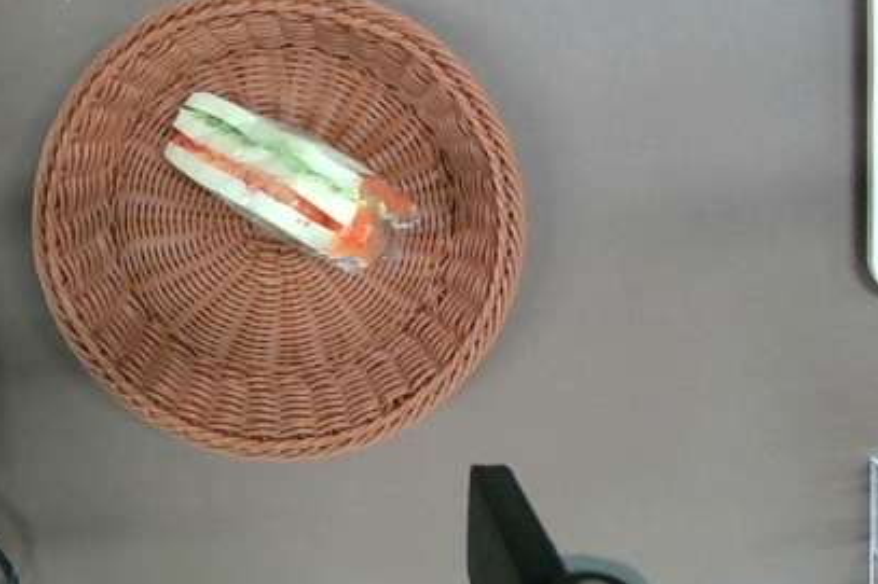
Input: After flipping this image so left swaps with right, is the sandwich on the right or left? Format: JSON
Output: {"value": "right"}
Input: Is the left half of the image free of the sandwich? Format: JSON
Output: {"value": "no"}
